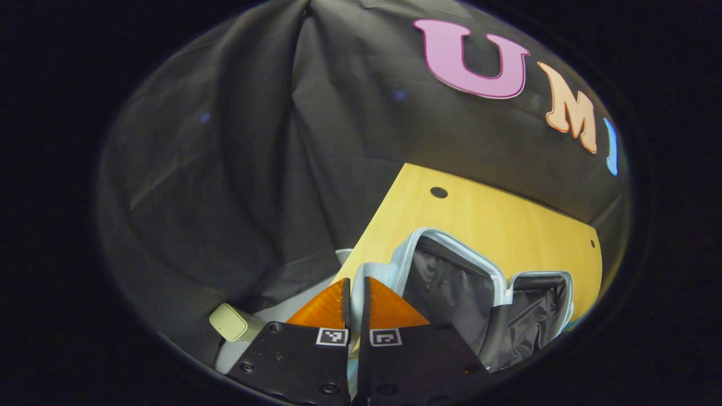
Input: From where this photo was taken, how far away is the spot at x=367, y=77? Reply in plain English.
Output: The camera is 0.409 metres from the spot at x=367, y=77.
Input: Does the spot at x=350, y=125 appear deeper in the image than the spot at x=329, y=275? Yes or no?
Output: No
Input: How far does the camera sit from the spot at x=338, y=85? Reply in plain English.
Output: Roughly 0.457 metres.
